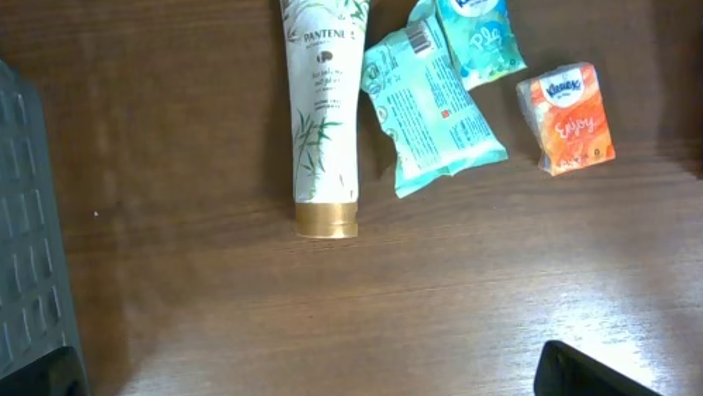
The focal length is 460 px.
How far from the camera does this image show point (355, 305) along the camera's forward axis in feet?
1.28

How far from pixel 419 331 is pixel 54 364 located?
348 mm

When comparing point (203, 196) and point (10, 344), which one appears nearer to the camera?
point (10, 344)

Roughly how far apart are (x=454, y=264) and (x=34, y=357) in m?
0.32

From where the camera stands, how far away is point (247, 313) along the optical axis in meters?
0.38

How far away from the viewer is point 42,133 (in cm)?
34.0

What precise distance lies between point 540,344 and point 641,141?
189 mm

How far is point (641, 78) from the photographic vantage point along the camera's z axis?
38.4 cm

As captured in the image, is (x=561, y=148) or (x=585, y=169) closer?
(x=561, y=148)

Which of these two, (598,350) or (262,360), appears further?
(598,350)

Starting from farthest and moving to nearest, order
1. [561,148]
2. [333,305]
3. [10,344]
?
[333,305], [561,148], [10,344]

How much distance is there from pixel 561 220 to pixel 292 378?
265mm

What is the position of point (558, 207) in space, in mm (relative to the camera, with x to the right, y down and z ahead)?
(171, 8, 393)

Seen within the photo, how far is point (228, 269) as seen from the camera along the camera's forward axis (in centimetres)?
37.6

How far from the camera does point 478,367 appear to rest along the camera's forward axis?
407 mm

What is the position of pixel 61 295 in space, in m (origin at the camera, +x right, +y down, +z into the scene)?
(-0.232, 0.078, 0.345)

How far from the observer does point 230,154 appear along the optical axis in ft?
1.19

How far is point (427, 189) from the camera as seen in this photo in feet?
1.25

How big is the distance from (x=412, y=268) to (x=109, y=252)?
0.25 meters

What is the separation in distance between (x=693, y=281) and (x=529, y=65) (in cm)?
23.7

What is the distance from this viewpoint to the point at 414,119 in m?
0.34

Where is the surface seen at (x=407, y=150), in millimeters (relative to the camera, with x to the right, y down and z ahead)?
(40, -35, 338)

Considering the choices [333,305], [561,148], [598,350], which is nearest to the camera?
[561,148]
